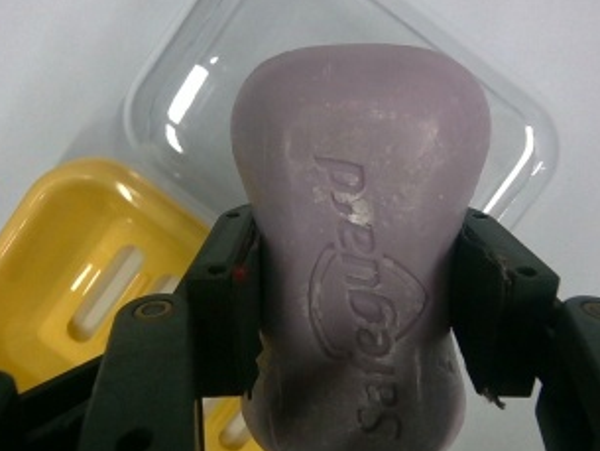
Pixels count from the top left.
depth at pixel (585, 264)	16 cm
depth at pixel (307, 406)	8 cm
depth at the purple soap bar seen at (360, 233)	8 cm
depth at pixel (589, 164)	16 cm
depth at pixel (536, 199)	16 cm
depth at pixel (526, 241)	16 cm
